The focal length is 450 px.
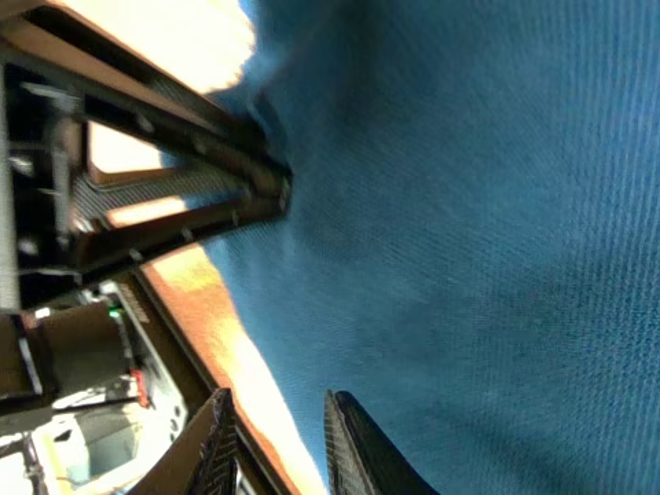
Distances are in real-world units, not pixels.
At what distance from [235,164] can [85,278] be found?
0.162 feet

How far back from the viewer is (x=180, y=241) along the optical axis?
122mm

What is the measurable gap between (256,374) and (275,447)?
0.144ft

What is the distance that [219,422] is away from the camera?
74 millimetres

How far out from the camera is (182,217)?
123 mm

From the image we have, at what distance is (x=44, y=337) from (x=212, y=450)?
0.284m

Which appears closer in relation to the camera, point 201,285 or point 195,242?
point 195,242

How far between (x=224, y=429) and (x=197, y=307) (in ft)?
0.744

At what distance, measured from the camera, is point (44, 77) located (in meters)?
0.084

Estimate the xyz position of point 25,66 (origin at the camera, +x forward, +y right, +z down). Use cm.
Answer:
(7.9, -5.8, -3.4)

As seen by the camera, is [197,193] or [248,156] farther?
[197,193]

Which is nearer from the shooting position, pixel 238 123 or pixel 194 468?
pixel 194 468

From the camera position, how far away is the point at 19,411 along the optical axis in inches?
9.86

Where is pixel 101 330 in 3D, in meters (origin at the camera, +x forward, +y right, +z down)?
(0.308, -0.165, 0.060)

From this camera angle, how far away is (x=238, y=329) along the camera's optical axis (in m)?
0.257

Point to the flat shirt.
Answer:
(514, 248)

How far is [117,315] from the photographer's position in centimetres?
32.1

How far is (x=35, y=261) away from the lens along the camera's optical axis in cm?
10.1
